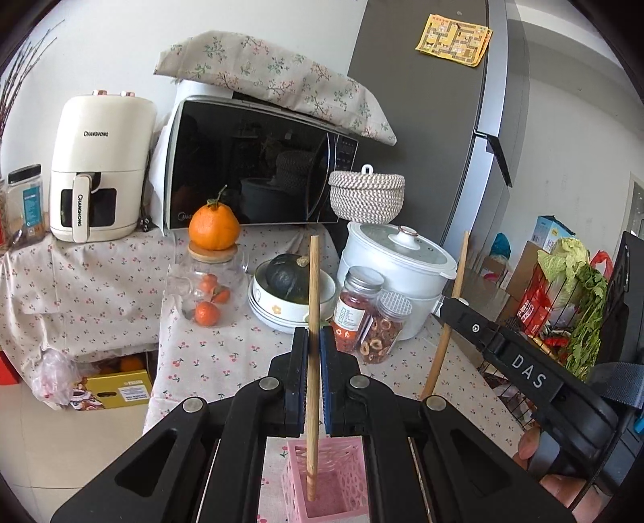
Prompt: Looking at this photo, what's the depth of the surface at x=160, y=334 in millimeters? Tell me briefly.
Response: Estimated at 381 millimeters.

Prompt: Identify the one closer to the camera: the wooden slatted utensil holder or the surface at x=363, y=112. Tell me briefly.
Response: I can't spot any wooden slatted utensil holder.

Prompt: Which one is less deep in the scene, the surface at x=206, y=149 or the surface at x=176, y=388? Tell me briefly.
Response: The surface at x=176, y=388 is nearer.

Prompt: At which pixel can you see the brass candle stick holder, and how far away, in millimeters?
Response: I don't see a brass candle stick holder.

